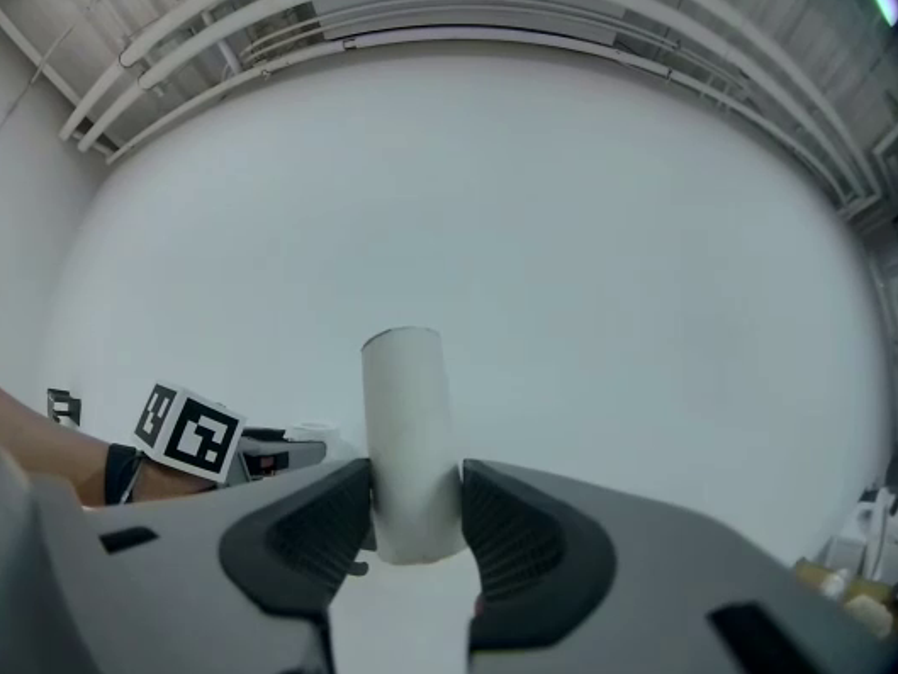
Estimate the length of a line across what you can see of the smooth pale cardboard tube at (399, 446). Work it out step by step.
Actual size: about 4.1 cm
Edge pixels: (366, 449), (456, 442)
Apparent size = sqrt((456 - 366)^2 + (449 - 442)^2) = 90 px
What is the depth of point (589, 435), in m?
0.329
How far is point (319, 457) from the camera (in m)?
0.271
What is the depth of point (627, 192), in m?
0.436
